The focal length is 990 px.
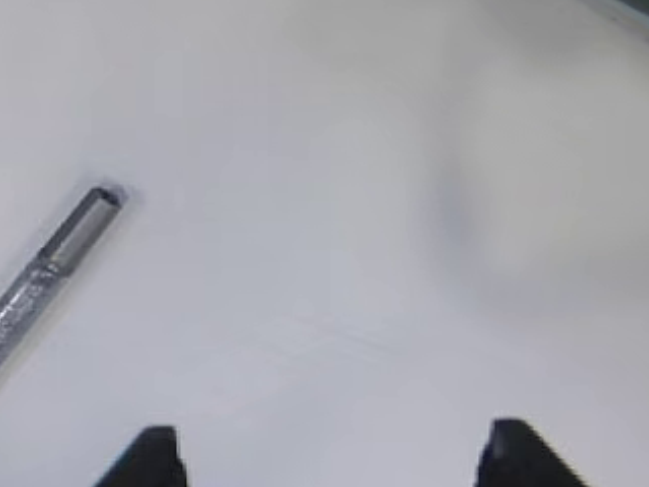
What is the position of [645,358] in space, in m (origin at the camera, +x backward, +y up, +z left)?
(-0.316, -0.036, -0.102)

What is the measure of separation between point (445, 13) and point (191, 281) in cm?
12.8

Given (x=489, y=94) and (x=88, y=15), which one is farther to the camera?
(x=88, y=15)

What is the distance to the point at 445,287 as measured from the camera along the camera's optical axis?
33.2 centimetres

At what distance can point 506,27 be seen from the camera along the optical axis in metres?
0.32

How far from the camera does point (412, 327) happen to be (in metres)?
0.34

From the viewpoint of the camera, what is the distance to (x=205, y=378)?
0.36m

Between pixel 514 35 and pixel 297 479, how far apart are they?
6.62 inches

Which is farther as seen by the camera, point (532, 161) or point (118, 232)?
point (118, 232)

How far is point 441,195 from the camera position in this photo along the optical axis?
33.1 cm

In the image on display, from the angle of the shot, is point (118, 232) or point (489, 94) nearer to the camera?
point (489, 94)

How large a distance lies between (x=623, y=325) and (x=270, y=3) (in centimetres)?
16.0

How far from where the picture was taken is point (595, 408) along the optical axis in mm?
321

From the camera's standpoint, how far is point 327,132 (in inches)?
13.39

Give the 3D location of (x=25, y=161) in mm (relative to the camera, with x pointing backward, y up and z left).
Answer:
(-371, 30, 111)

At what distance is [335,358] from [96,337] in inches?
3.58

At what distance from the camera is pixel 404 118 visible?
13.10 inches

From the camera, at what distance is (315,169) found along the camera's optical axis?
34.2 cm

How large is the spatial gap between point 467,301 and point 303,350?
60 millimetres

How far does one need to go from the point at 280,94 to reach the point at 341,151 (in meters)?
0.03

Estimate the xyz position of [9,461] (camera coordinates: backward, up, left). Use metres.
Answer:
(-0.378, -0.082, 0.119)
